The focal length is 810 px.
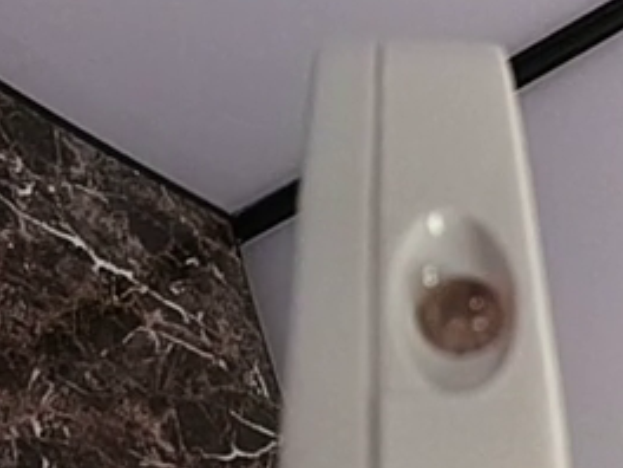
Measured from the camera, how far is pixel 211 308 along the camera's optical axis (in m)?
0.90

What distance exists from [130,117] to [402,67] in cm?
83.2

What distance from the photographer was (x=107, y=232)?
2.588ft

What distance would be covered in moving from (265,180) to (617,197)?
1.463 ft

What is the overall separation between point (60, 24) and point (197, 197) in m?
0.35

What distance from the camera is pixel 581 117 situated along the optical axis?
3.091ft

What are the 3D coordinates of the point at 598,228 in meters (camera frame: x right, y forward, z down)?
(0.329, 0.895, -0.002)

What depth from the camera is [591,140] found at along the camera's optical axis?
3.048ft

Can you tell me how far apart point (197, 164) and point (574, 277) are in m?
0.47

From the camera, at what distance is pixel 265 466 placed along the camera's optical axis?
0.83m

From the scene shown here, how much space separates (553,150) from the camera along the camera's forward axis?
953mm

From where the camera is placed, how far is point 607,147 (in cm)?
91.4

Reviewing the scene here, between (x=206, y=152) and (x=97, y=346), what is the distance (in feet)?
1.11

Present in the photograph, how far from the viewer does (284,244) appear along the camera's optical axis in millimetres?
1103

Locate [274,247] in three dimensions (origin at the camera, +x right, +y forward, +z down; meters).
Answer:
(-0.049, 1.103, 0.018)

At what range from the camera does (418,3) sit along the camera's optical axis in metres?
0.85

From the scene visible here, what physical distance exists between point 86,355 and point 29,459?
0.433 ft

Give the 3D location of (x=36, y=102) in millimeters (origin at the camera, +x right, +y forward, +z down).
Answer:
(-286, 799, -128)
